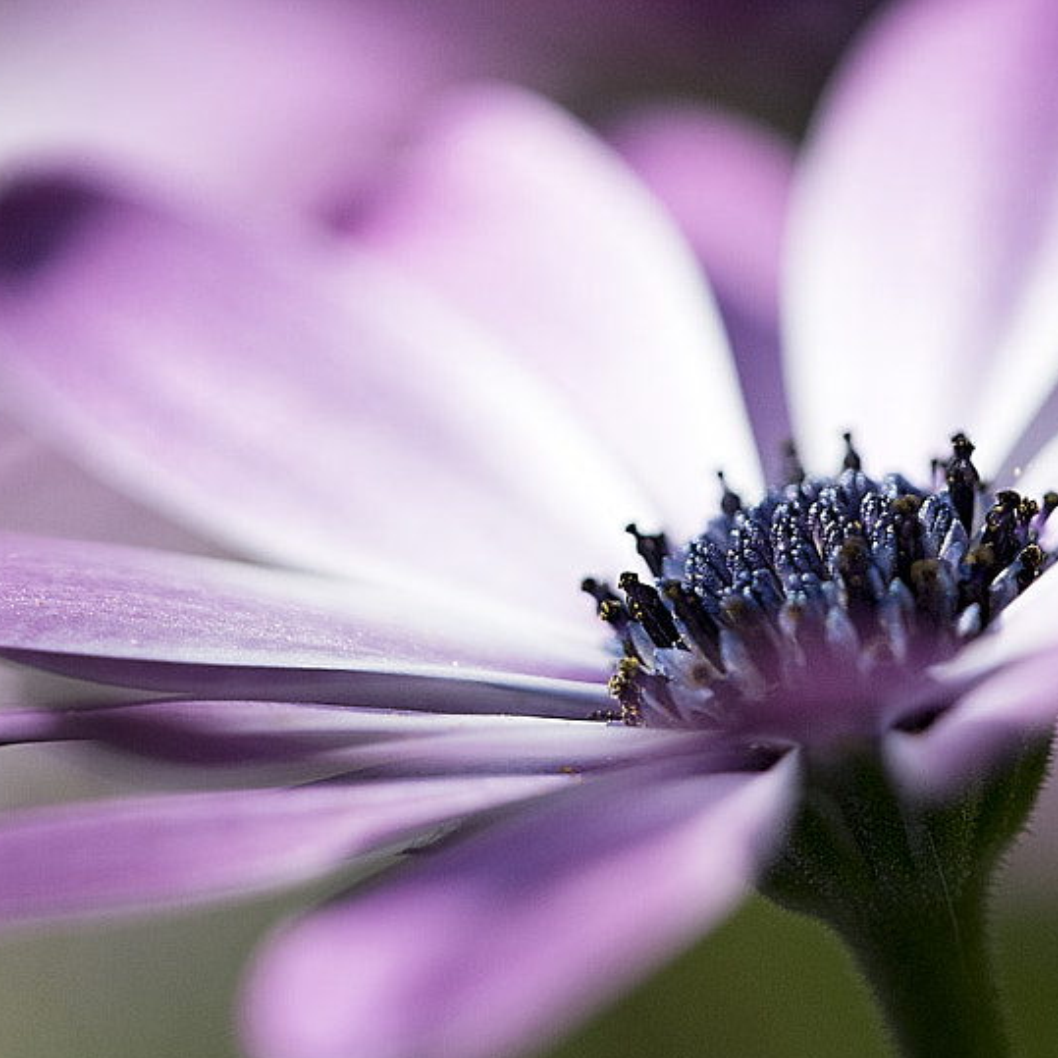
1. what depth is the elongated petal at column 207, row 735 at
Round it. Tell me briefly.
The camera is 4 in from the elongated petal at column 207, row 735.
